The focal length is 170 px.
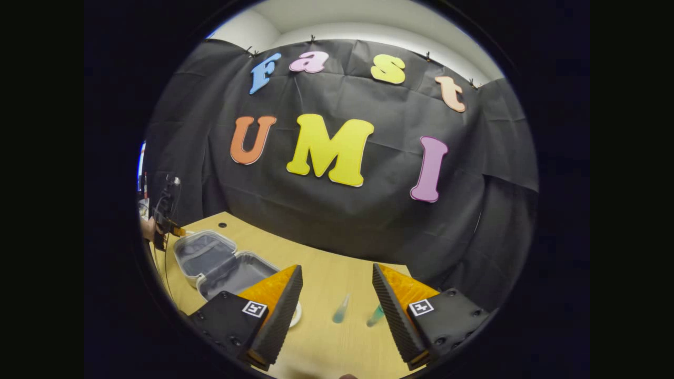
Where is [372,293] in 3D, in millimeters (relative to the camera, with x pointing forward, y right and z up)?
(556, 140, -375)

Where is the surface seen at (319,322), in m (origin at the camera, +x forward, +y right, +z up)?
(0.385, -0.042, -0.381)

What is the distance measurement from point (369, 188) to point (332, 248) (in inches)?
15.08

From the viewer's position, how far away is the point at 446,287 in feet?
2.66

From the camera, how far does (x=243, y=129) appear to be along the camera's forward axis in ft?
2.59

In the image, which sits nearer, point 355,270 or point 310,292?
point 310,292

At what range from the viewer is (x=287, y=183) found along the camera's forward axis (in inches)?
31.52

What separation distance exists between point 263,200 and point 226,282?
536 millimetres

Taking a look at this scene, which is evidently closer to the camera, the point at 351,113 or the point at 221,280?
the point at 221,280

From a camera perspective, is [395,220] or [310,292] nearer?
[310,292]

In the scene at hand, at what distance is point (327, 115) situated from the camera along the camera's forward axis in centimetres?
70.1

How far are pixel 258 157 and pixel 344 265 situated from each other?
0.74 meters

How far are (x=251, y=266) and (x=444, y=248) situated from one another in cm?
88.8

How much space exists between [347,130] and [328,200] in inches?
14.51

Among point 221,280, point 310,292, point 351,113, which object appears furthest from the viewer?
point 351,113

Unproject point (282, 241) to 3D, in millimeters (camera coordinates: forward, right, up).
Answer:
(830, -262, -205)

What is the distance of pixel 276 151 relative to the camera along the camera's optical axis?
2.567 feet

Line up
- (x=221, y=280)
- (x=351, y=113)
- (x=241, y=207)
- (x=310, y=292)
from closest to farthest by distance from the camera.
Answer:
(x=221, y=280) → (x=310, y=292) → (x=351, y=113) → (x=241, y=207)

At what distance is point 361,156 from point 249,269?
680 mm

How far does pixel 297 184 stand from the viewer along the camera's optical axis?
792 mm

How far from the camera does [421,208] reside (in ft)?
2.35

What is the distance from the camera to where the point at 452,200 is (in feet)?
2.23

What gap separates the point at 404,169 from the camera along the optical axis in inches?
26.90
